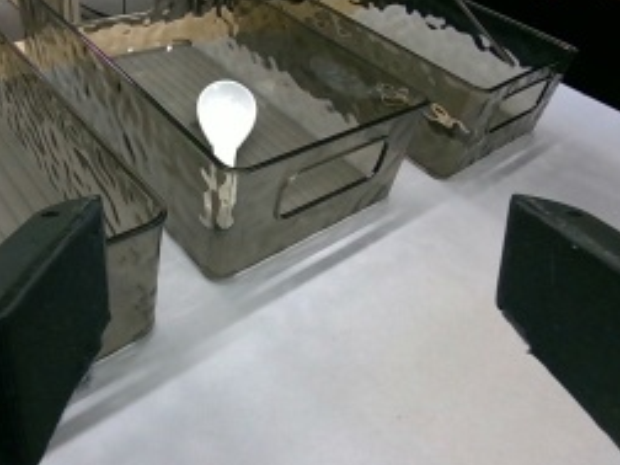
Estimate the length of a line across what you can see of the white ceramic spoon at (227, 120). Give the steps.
Actual span ≈ 4.3 cm
Opposite edges: (197, 106), (250, 132)
Span in the image = √((250 − 197)² + (132 − 106)²) = 59 px
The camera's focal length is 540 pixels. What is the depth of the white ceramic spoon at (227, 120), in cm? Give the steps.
Depth = focal length × actual span ÷ span in the image = 540 × 4.3 ÷ 59 = 39.4 cm
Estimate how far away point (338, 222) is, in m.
0.34
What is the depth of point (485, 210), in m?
0.37
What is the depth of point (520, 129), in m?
0.44
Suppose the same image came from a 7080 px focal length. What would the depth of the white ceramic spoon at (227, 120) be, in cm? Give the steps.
Depth = focal length × actual span ÷ span in the image = 7080 × 4.3 ÷ 59 = 516.0 cm
